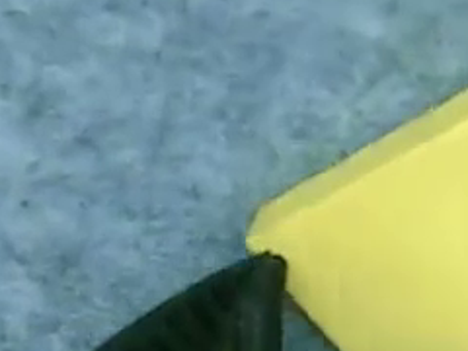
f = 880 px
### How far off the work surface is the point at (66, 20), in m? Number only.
0.000

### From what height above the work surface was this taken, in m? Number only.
0.094

